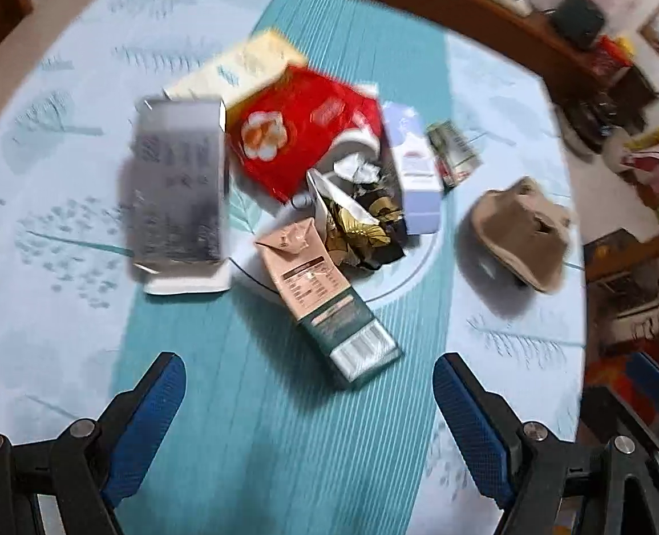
When you look at this picture and think about how far things are from the camera, which would you say is nearer, pixel (470, 53) or the lilac box at (415, 164)? -> The lilac box at (415, 164)
What distance separates the red snack bag at (299, 135) from the camera? Measure in centimeters. -> 22.6 centimetres
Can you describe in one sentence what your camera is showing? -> My two gripper fingers are over a table with a teal and pale blue leaf-patterned covering, which holds a cluster of boxes and crumpled wrappers, with a brown, crumpled-looking object off to the right.
I want to know how far the brown cardboard tray at (520, 235) is from the camera. Measure in centimeters. -> 24.8 centimetres
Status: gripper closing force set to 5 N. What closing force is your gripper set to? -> 5 N
Pixel (260, 167) is how far from the camera? Measure in centimeters. -> 23.6 centimetres
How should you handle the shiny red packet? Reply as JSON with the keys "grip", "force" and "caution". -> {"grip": "pinch a free edge of the packet", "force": "gentle", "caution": "avoid crushing it or dragging the items touching it"}
